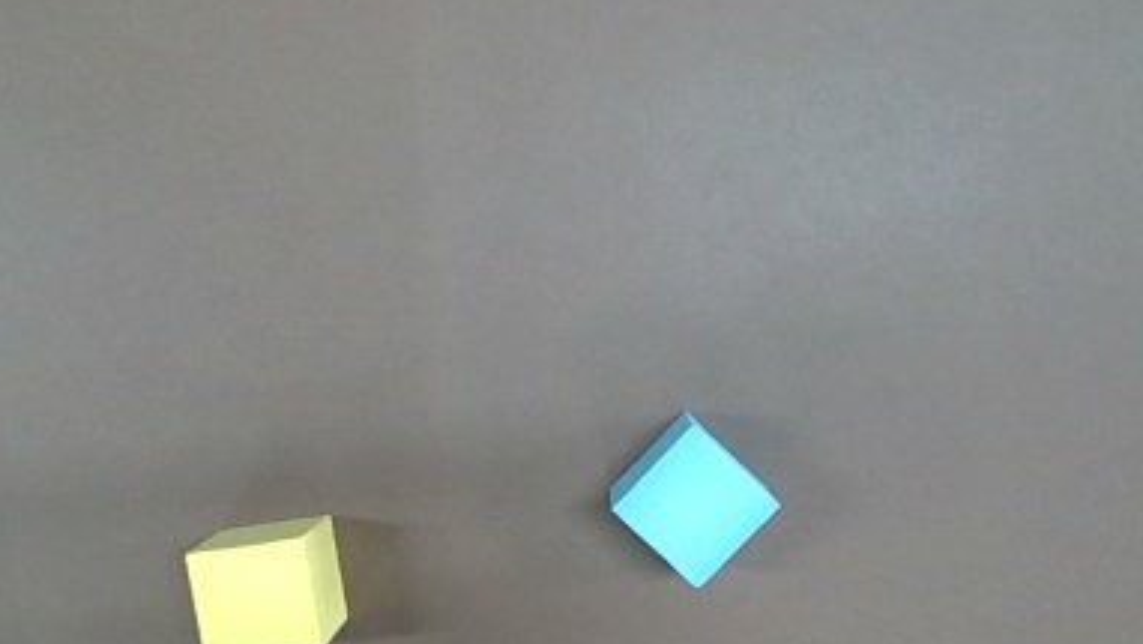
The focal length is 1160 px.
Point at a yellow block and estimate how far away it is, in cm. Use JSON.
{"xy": [267, 588], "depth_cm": 58.8}
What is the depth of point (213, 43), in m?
0.614
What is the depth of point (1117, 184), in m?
0.605
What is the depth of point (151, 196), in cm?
62.6
